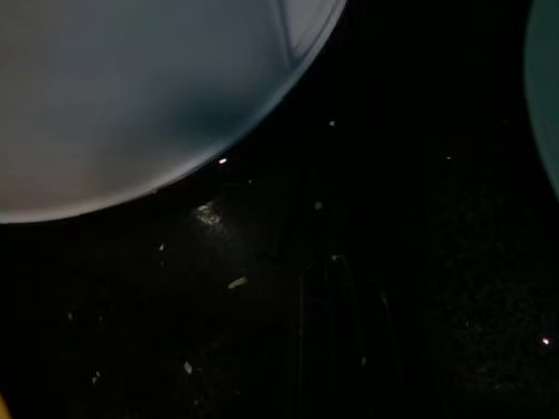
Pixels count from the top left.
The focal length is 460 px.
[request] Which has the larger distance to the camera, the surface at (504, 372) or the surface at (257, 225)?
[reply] the surface at (257, 225)
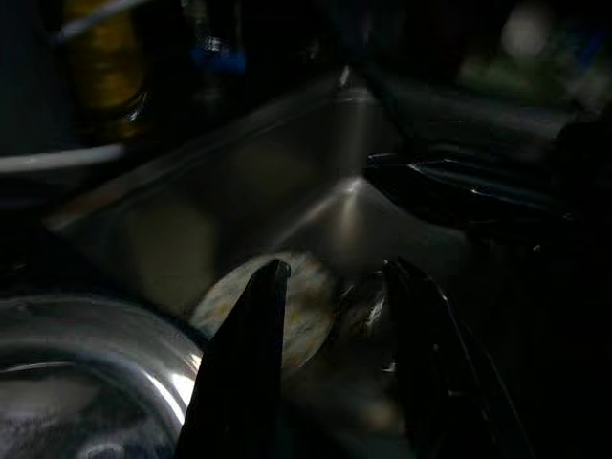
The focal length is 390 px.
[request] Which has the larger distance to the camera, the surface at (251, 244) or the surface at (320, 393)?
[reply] the surface at (251, 244)
